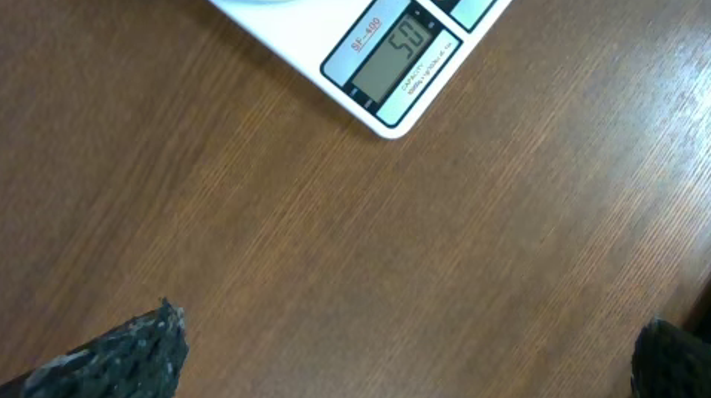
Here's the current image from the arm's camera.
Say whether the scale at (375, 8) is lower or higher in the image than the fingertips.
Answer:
Higher.
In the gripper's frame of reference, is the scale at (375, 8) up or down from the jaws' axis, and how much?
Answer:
Up by 3.5 centimeters.
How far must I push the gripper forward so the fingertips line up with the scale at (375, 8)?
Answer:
About 22.0 centimeters.
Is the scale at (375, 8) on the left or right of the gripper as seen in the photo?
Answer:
Left.
